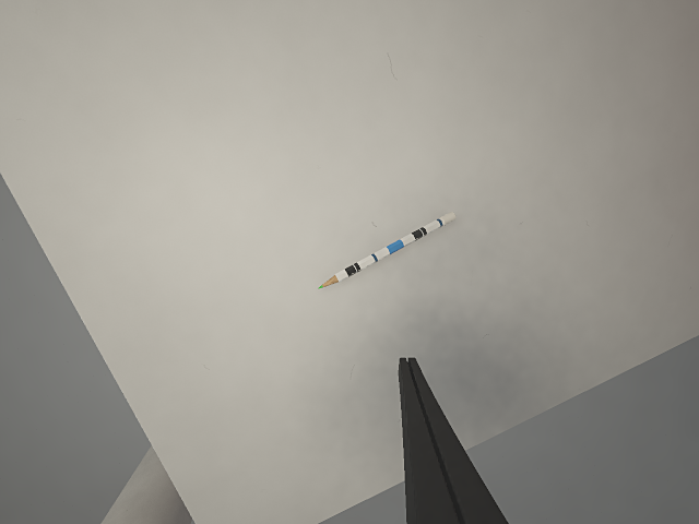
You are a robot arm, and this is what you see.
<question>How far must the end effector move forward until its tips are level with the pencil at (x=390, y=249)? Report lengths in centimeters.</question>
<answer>approximately 11.5 centimeters</answer>
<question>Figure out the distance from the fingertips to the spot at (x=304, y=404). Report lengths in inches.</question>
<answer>approximately 6.0 inches</answer>
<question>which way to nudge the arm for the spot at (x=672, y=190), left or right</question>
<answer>right</answer>
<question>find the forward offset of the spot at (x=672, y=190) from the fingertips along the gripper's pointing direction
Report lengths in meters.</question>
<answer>approximately 0.198 meters</answer>
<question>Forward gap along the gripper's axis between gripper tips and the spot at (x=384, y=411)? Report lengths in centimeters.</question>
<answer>approximately 8.3 centimeters</answer>
